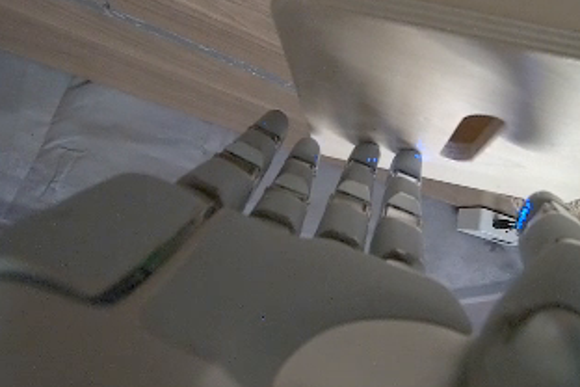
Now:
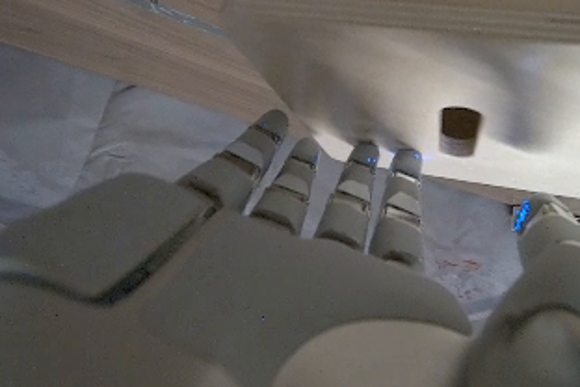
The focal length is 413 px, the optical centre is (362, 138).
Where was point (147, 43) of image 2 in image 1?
[101, 42]
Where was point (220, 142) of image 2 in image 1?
[179, 139]
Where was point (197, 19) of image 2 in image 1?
[149, 23]
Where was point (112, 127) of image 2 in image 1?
[66, 121]
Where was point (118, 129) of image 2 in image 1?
[71, 123]
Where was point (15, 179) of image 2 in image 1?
out of view
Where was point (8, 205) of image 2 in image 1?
out of view
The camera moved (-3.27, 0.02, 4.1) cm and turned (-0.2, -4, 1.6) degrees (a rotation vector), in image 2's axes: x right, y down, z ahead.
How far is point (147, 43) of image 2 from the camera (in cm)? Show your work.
Match in image 1: (101, 42)
Lens distortion: small, but non-square pixels can throw off triangulation
Depth by eye ≈ 43.1 cm
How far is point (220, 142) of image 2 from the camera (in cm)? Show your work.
Match in image 1: (179, 139)
Lens distortion: small
Corrected for the turn = (179, 139) rotated by (0.2, 4, -1.6) degrees = (213, 142)
Parallax in x = 213 - 220 = -7 px, too small to triangulate
Depth by eye ≈ 62.6 cm
